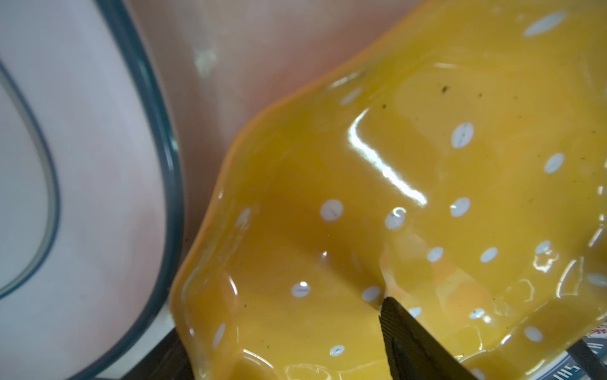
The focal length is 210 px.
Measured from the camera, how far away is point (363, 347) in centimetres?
11.0

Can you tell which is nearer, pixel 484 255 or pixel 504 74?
pixel 504 74

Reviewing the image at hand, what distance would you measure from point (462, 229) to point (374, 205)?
4.6 cm

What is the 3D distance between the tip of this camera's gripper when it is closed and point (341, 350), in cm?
3.6

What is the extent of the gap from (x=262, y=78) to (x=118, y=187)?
55 millimetres

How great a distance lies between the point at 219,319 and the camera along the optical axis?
0.261ft

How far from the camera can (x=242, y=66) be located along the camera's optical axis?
60 millimetres

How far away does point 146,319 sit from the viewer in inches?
2.71

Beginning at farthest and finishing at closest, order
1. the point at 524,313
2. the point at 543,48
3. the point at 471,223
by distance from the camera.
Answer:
the point at 524,313 > the point at 471,223 > the point at 543,48

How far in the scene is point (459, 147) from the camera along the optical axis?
0.245ft

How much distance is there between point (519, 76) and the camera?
0.067 m

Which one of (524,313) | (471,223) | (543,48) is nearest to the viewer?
(543,48)

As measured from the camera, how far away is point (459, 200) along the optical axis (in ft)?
0.278

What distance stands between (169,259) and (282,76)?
0.198 ft

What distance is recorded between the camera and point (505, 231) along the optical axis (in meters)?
0.098

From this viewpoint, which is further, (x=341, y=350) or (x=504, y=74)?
(x=341, y=350)

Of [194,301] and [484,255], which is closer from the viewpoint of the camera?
[194,301]

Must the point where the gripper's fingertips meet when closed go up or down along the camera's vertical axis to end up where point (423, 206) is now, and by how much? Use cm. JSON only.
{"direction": "up", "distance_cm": 4.3}

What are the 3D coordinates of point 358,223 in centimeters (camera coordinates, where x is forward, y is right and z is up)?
(8.0, 2.2, -1.3)

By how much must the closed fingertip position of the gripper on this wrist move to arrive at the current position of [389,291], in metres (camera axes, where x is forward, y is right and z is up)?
(0.004, 0.043, 0.005)

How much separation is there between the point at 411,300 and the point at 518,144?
76 millimetres

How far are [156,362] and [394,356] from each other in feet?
0.273

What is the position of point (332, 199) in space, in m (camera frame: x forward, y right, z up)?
(0.074, 0.012, -0.004)

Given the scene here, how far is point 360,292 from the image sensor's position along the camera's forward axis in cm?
9.4

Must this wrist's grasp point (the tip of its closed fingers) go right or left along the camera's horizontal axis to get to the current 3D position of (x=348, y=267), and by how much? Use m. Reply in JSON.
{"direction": "right", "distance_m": 0.021}

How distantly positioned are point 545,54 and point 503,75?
12 millimetres

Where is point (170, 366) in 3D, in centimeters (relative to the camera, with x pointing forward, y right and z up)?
(6.2, -3.8, -4.9)
